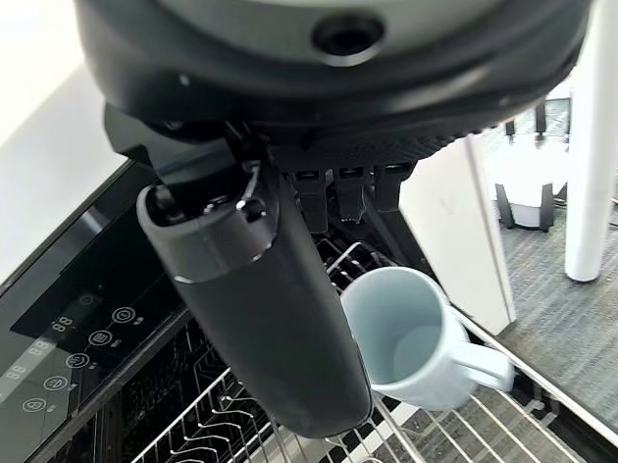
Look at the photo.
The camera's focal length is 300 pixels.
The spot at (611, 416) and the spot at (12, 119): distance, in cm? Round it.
78
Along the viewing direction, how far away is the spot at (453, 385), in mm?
177
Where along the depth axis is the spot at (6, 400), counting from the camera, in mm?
182
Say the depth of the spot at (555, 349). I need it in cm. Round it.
55
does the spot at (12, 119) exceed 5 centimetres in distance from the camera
Yep.
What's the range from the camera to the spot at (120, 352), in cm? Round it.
20
